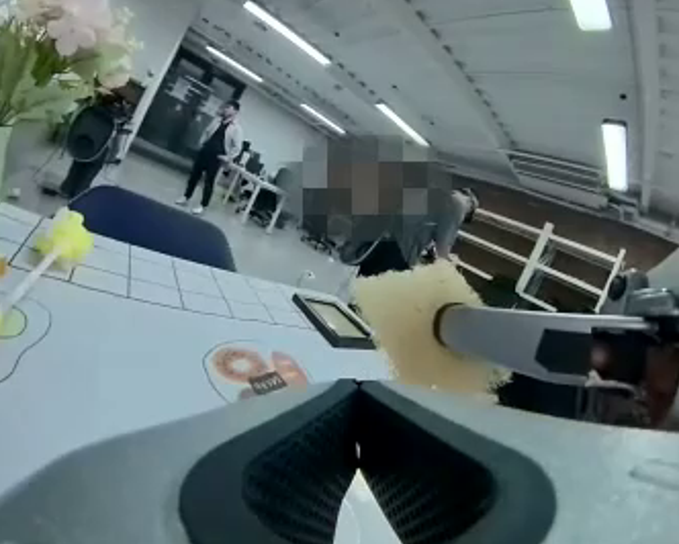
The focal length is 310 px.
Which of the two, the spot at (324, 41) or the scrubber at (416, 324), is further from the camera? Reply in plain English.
Checking the spot at (324, 41) against the scrubber at (416, 324), the farther from the camera turns out to be the spot at (324, 41).
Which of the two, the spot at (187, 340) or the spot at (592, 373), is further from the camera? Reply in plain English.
Checking the spot at (187, 340) against the spot at (592, 373), the farther from the camera turns out to be the spot at (187, 340).
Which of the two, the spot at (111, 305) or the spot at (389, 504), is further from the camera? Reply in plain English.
Checking the spot at (111, 305) against the spot at (389, 504), the farther from the camera turns out to be the spot at (111, 305).
